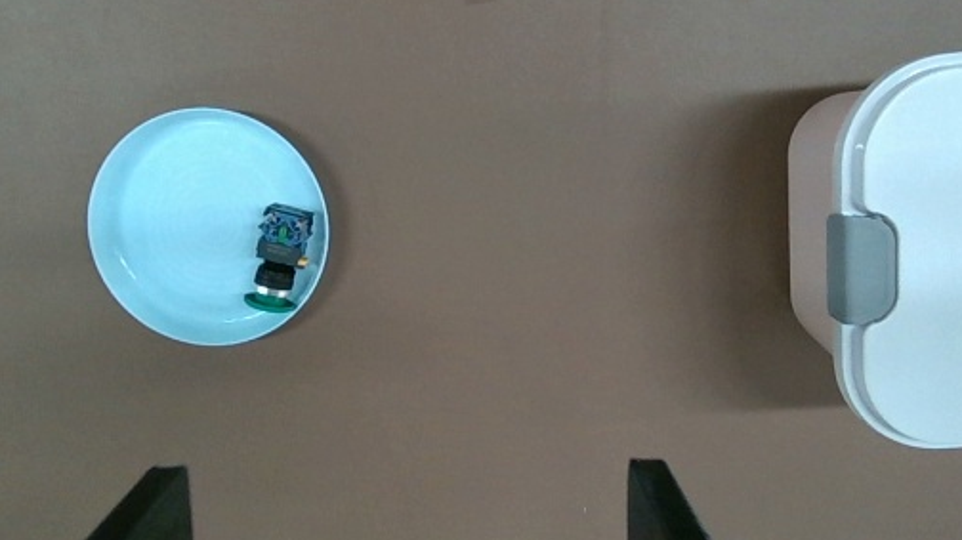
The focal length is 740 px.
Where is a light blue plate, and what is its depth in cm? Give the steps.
Position in the image: (180, 195)
Endpoints: (88, 227), (327, 227)
Apparent size = 327 − 88 = 239 px
True size ≈ 18.4 cm
Distance = focal length × true size ÷ apparent size = 740 × 18.4 ÷ 239 = 57.0 cm
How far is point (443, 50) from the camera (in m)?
0.558
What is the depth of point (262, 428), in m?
0.601
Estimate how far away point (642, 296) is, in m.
0.583
